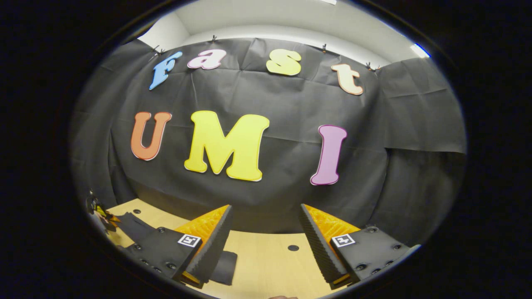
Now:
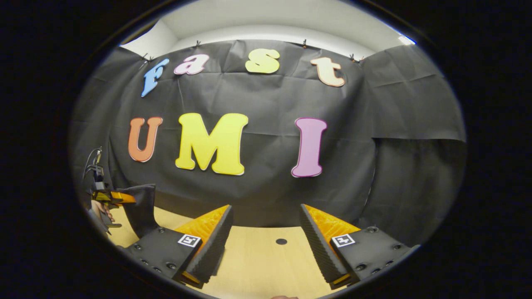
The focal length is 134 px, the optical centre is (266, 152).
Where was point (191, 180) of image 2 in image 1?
[201, 184]
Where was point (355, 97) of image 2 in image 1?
[373, 107]
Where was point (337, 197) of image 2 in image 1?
[348, 204]
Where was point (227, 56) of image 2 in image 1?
[246, 54]
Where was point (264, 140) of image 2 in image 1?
[285, 146]
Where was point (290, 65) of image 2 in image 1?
[311, 69]
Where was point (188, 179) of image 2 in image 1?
[197, 182]
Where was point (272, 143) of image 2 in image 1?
[292, 149]
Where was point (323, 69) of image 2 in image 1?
[343, 76]
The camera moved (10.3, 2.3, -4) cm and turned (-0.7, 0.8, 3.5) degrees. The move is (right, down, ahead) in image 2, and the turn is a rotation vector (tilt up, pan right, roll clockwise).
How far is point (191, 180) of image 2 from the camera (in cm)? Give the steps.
Same point in image 1: (201, 184)
Lens distortion: too large to triangulate
Estimated depth ~ 74.6 cm
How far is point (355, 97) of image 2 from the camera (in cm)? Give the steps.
Same point in image 1: (373, 107)
Lens distortion: too large to triangulate
Estimated depth ~ 85.1 cm
